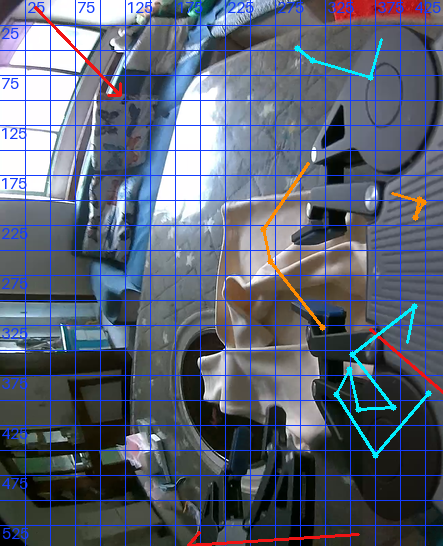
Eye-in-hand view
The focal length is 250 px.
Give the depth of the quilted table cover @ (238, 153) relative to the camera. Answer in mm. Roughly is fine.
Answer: I'd estimate 345mm.
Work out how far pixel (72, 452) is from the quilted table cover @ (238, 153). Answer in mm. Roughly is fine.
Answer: Best guess: 3741mm.
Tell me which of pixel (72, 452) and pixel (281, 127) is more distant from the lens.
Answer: Pixel (72, 452) lies farther out.
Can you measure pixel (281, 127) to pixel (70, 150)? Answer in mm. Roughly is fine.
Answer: About 2508mm apart.
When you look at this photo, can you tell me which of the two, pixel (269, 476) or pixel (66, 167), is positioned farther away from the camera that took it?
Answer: Pixel (66, 167).
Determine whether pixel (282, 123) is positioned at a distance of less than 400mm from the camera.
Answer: yep
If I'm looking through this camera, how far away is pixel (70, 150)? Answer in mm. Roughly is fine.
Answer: I'd estimate 1867mm.
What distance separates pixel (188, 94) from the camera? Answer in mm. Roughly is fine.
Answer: About 478mm.
